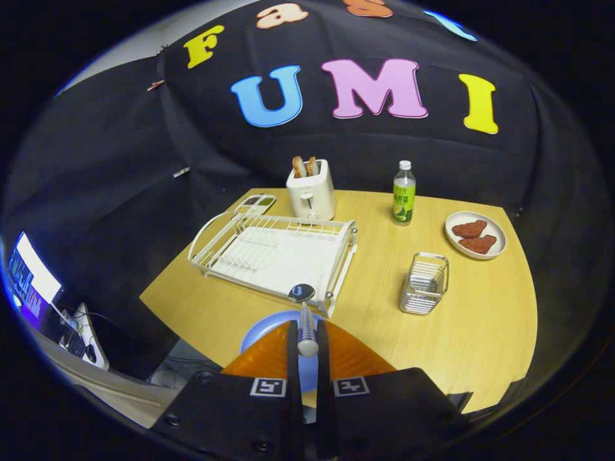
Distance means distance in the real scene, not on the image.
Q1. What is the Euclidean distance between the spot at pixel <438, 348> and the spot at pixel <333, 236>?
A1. 42.9 cm

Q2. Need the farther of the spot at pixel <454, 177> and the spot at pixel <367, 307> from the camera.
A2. the spot at pixel <454, 177>

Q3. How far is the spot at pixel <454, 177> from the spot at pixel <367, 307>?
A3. 68.8 cm

